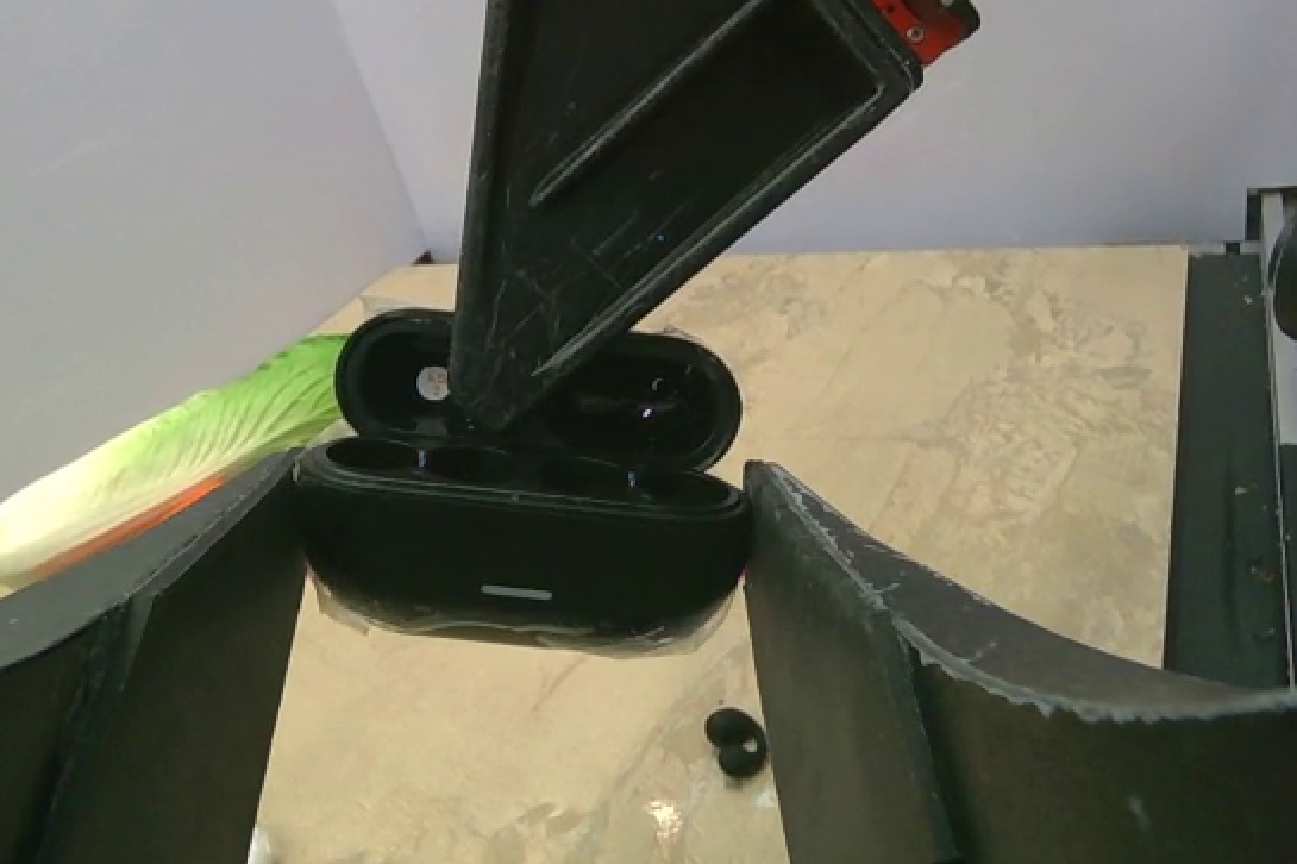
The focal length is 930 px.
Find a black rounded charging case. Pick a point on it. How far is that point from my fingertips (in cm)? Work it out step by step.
Where the fingertips would meet: pixel (525, 494), depth ≈ 14.8 cm
Black rounded charging case: pixel (579, 529), depth ≈ 12.7 cm
Ahead = object depth − fingertip depth = 12.7 − 14.8 = -2.1 cm
Right of the fingertips ≈ 0.9 cm
Down from the fingertips ≈ 0.1 cm
Distance = √(ahead² + right² + down²) = √((-2.1)² + 0.9² + 0.1²) = 2.3 cm
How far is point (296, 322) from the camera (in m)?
0.87
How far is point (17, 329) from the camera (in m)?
0.66
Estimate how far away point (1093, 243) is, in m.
0.66
